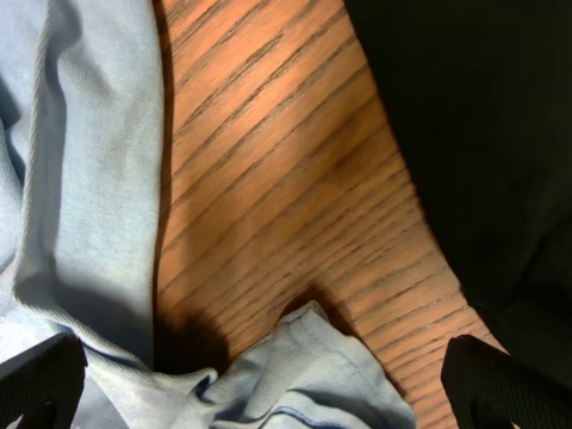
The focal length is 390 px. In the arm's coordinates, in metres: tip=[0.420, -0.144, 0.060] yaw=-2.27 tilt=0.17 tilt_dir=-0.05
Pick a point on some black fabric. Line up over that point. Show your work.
Black fabric: at (511, 78)
Spot straight below the gripper: (280, 251)
Error right in the image ≈ 0.075 m
Error up in the image ≈ 0.067 m
Image right, in the arm's axes = (cos(yaw), sin(yaw)) = (cos(-2.27), sin(-2.27)) = (-0.644, -0.765)
Image up, in the arm's axes = (-sin(yaw), cos(yaw)) = (0.765, -0.644)
Move = error right × image right + error up × image up = 0.075 × (-0.644, -0.765) + 0.067 × (0.765, -0.644) = (0.003, -0.101) m
Goal = tip + move = (0.420, -0.144) + (0.003, -0.101) = (0.423, -0.245) m
Length of the move = √(0.003² + (-0.101)²) = 0.101 m
Lined up already (within 0.02 m)? 0.101 ≥ 0.02, so no
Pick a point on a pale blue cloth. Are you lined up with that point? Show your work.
Pale blue cloth: at (24, 88)
Spot straight below the gripper: (280, 251)
Error right in the image ≈ -0.102 m
Error up in the image ≈ 0.063 m
Image right, in the arm's axes = (cos(yaw), sin(yaw)) = (cos(-2.27), sin(-2.27)) = (-0.644, -0.765)
Image up, in the arm's axes = (-sin(yaw), cos(yaw)) = (0.765, -0.644)
Move = error right × image right + error up × image up = -0.102 × (-0.644, -0.765) + 0.063 × (0.765, -0.644) = (0.114, 0.037) m
Goal = tip + move = (0.420, -0.144) + (0.114, 0.037) = (0.534, -0.107) m
Length of the move = √(0.114² + 0.037²) = 0.120 m
Lined up (within 0.02 m)? 0.120 ≥ 0.02, so no
